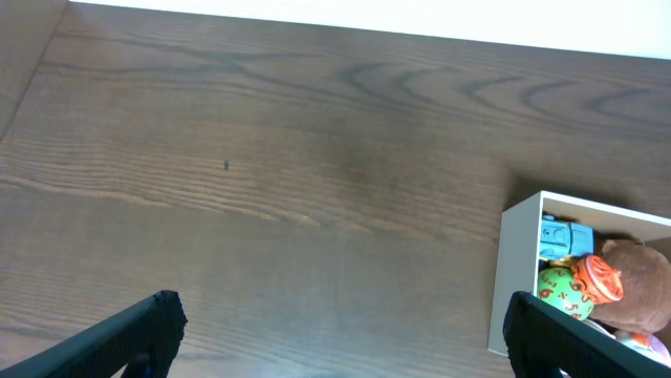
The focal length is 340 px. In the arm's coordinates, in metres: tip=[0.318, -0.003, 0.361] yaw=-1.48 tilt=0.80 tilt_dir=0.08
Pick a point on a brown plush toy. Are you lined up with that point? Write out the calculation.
Brown plush toy: pixel (640, 314)
Going straight down, the gripper lands at: (332, 310)
Gap right in the image ≈ 0.337 m
Gap up in the image ≈ -0.002 m
Image right, in the arm's axes = (cos(yaw), sin(yaw)) = (cos(-1.48), sin(-1.48)) = (0.091, -0.996)
Image up, in the arm's axes = (-sin(yaw), cos(yaw)) = (0.996, 0.091)
Move = gap right · image right + gap up · image up = 0.337 · (0.091, -0.996) + (-0.002) · (0.996, 0.091) = (0.029, -0.336) m
Target = tip + move = (0.318, -0.003) + (0.029, -0.336) = (0.347, -0.339) m
Length of the move = √(0.029² + (-0.336)²) = 0.337 m
Lined up (within 0.02 m)? 0.337 ≥ 0.02, so no
